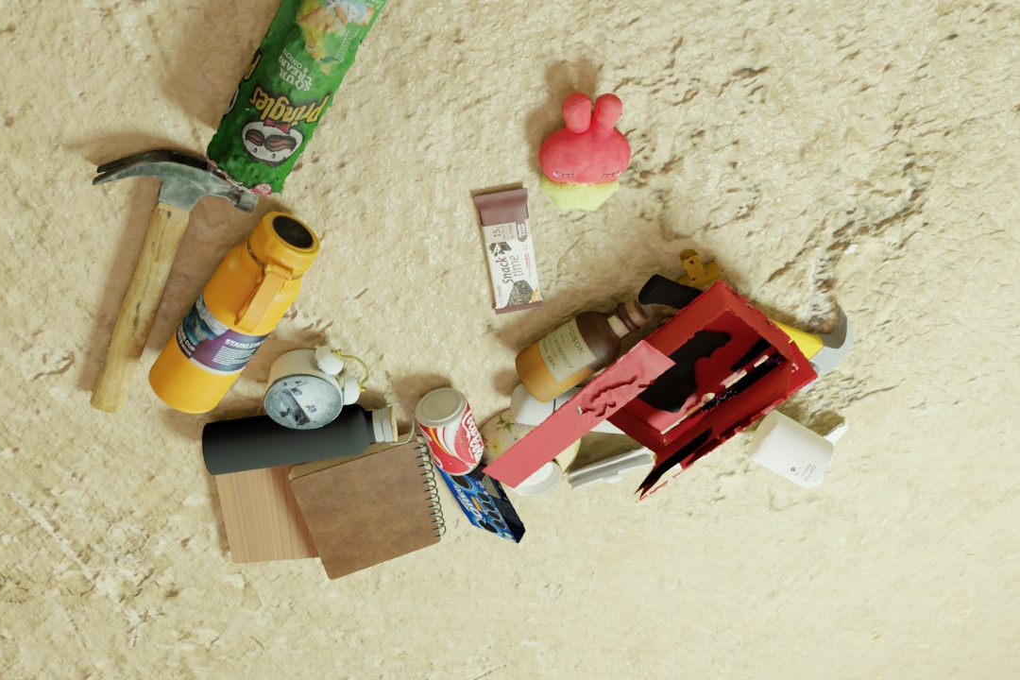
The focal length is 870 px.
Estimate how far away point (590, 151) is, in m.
0.823
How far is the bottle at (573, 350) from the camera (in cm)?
99.9
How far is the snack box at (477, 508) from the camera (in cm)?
113.9
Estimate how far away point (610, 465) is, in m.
1.143
